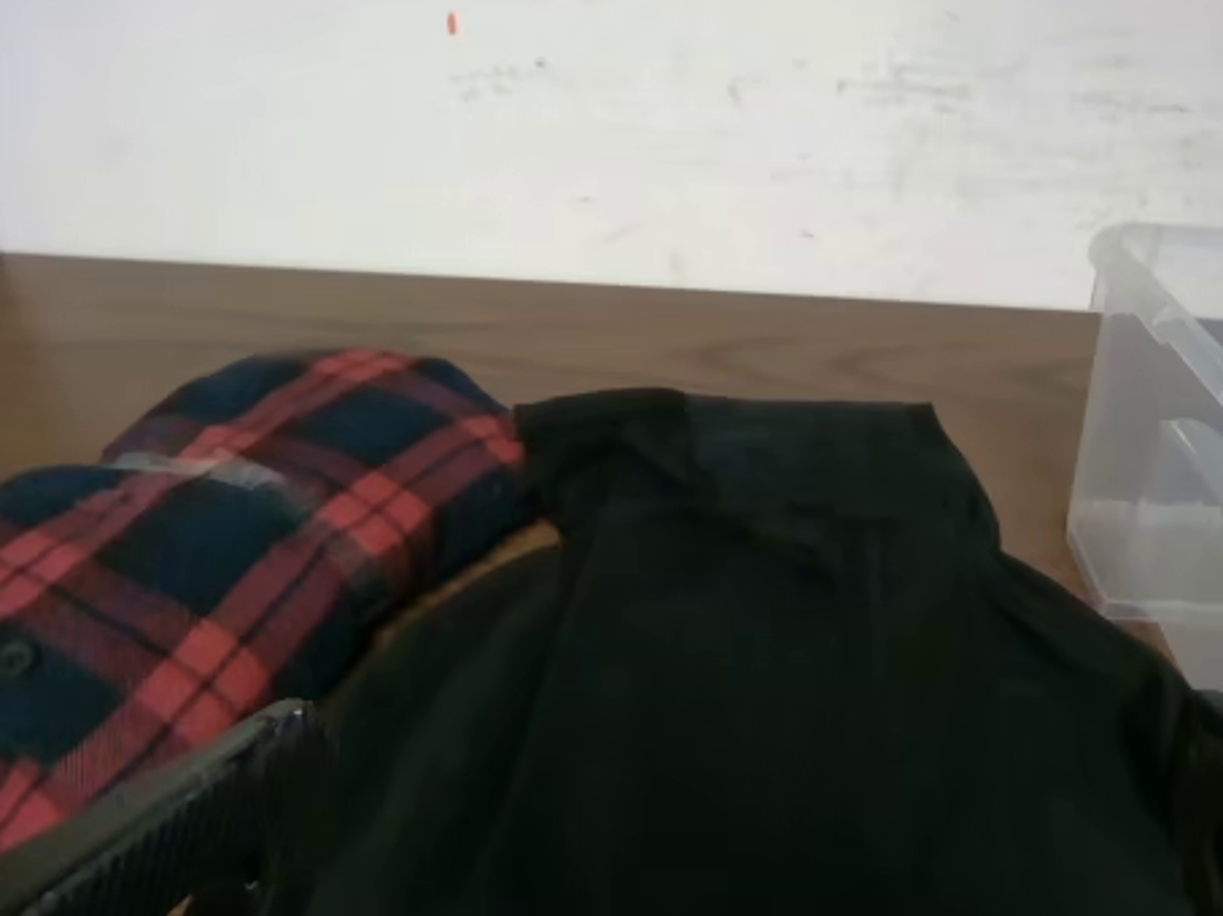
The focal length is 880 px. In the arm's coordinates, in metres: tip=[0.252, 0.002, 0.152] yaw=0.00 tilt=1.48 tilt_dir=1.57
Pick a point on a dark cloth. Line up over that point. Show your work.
Dark cloth: pixel (766, 704)
Going straight down, the gripper lands: below the image
Error right in the image ≈ 0.017 m
Error up in the image ≈ 0.115 m
Image right, in the arm's axes = (cos(yaw), sin(yaw)) = (cos(0.00), sin(0.00)) = (1.000, 0.000)
Image up, in the arm's axes = (-sin(yaw), cos(yaw)) = (0.000, 1.000)
Move = error right × image right + error up × image up = 0.017 × (1.000, 0.000) + 0.115 × (0.000, 1.000) = (0.017, 0.115) m
Target = tip + move = (0.252, 0.002) + (0.017, 0.115) = (0.269, 0.117) m
Length of the move = √(0.017² + 0.115²) = 0.116 m
Lined up to begin with (within 0.02 m)? 0.116 ≥ 0.02, so no
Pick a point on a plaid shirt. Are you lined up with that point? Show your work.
Plaid shirt: pixel (149, 591)
Going straight down, the gripper lands: below the image
Error right in the image ≈ -0.164 m
Error up in the image ≈ 0.125 m
Image right, in the arm's axes = (cos(yaw), sin(yaw)) = (cos(0.00), sin(0.00)) = (1.000, 0.000)
Image up, in the arm's axes = (-sin(yaw), cos(yaw)) = (0.000, 1.000)
Move = error right × image right + error up × image up = -0.164 × (1.000, 0.000) + 0.125 × (0.000, 1.000) = (-0.164, 0.125) m
Target = tip + move = (0.252, 0.002) + (-0.164, 0.125) = (0.088, 0.127) m
Length of the move = √((-0.164)² + 0.125²) = 0.206 m
Lined up (within 0.02 m)? 0.206 ≥ 0.02, so no
